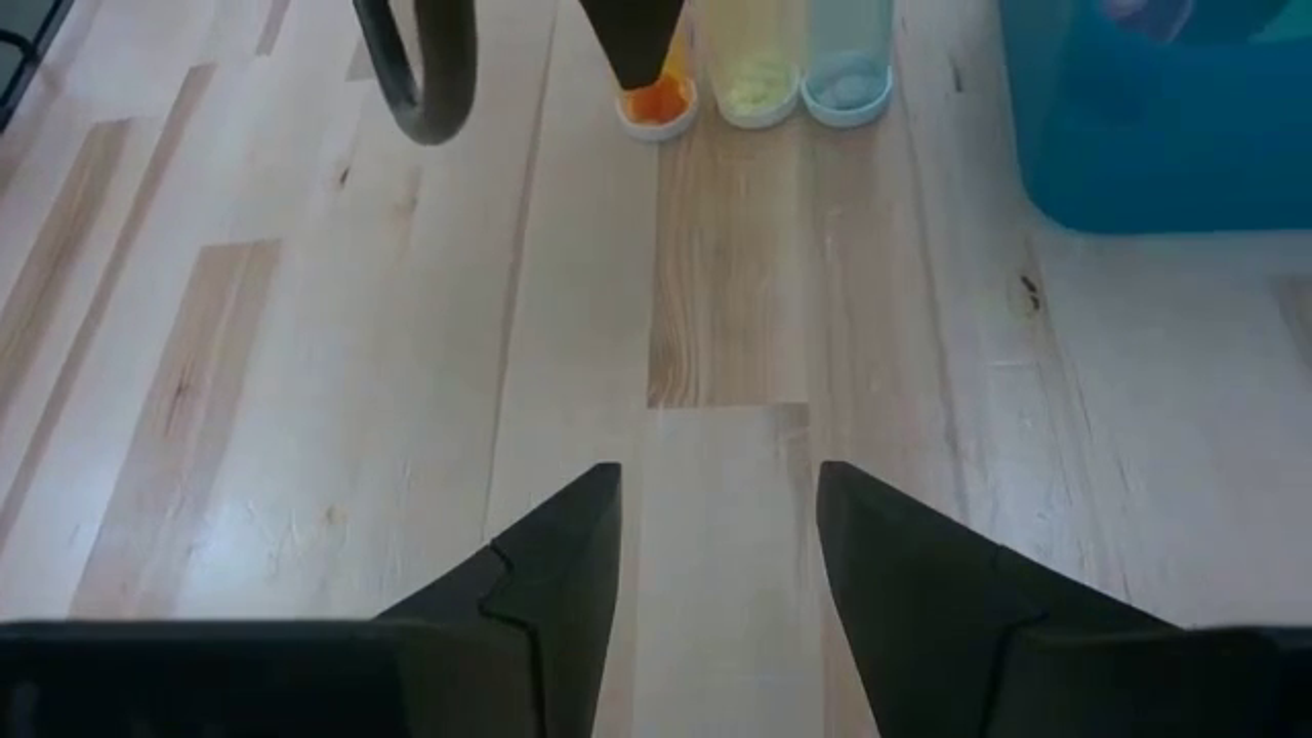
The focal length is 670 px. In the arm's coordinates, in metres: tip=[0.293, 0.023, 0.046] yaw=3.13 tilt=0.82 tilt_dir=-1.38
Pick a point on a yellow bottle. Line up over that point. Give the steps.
Yellow bottle: pixel (753, 83)
Where the gripper would land: (755, 554)
Error right in the picture ~ 0.008 m
Error up in the picture ~ 0.139 m
Picture right, in the arm's axes = (cos(yaw), sin(yaw)) = (cos(3.13), sin(3.13)) = (-1.000, 0.012)
Picture up, in the arm's axes = (-sin(yaw), cos(yaw)) = (-0.012, -1.000)
Move = error right * picture right + error up * picture up = 0.008 * (-1.000, 0.012) + 0.139 * (-0.012, -1.000) = (-0.010, -0.139) m
Target = tip + move = (0.293, 0.023) + (-0.010, -0.139) = (0.283, -0.116) m
Length of the move = sqrt((-0.010)**2 + (-0.139)**2) = 0.139 m
Already lined up (within 0.02 m)? 0.139 >= 0.02, so no
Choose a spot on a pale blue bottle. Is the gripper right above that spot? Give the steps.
Pale blue bottle: pixel (845, 74)
Where the gripper would land: (755, 554)
Error right in the picture ~ 0.036 m
Error up in the picture ~ 0.135 m
Picture right, in the arm's axes = (cos(yaw), sin(yaw)) = (cos(3.13), sin(3.13)) = (-1.000, 0.012)
Picture up, in the arm's axes = (-sin(yaw), cos(yaw)) = (-0.012, -1.000)
Move = error right * picture right + error up * picture up = 0.036 * (-1.000, 0.012) + 0.135 * (-0.012, -1.000) = (-0.038, -0.135) m
Target = tip + move = (0.293, 0.023) + (-0.038, -0.135) = (0.255, -0.112) m
Length of the move = sqrt((-0.038)**2 + (-0.135)**2) = 0.140 m
Lined up (within 0.02 m)? 0.140 >= 0.02, so no
